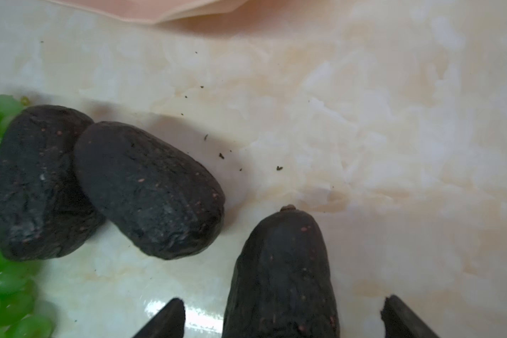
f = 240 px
State whether the grape-side avocado near 36,181 appears left or right of the gripper.
left
